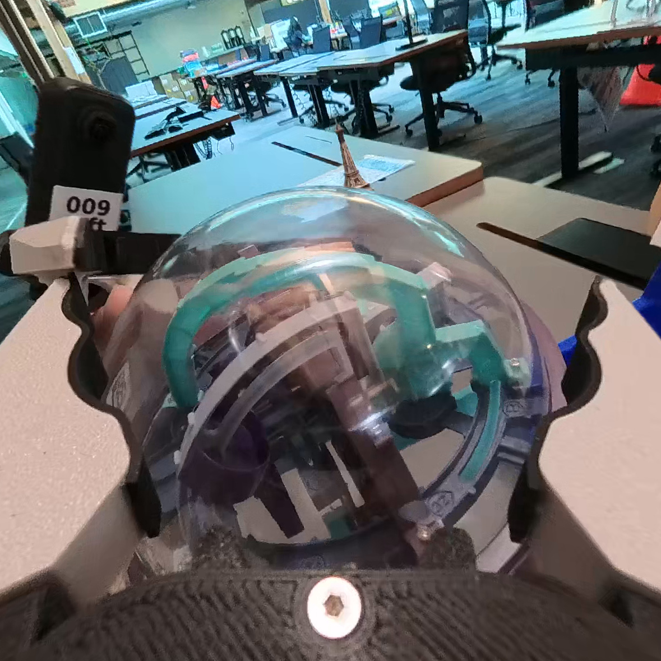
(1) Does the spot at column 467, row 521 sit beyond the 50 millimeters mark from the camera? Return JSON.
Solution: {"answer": true}
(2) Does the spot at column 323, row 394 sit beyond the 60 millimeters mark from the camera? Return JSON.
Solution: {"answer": true}
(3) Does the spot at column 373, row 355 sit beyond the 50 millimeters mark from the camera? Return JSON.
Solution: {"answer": true}
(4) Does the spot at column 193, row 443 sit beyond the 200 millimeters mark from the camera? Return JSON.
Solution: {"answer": false}
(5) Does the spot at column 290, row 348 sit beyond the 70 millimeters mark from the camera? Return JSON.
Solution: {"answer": true}
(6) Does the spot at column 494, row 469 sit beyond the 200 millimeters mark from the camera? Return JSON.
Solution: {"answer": false}
